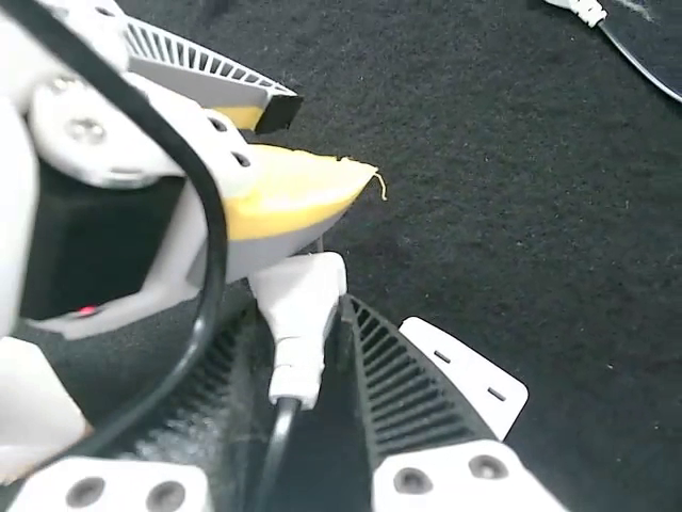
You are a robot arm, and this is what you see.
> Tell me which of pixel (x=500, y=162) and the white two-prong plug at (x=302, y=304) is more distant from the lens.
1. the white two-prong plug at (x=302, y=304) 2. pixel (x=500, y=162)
2
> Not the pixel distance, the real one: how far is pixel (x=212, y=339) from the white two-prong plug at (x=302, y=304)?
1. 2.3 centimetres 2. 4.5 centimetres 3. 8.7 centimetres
1
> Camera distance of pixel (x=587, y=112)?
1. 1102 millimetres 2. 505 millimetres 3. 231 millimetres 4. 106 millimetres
3
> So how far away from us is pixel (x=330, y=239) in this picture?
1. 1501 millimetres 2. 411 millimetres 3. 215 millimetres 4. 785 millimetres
3
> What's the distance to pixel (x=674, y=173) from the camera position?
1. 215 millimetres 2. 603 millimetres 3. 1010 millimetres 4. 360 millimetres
1
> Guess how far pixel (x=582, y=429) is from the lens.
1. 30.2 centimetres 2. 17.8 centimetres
2
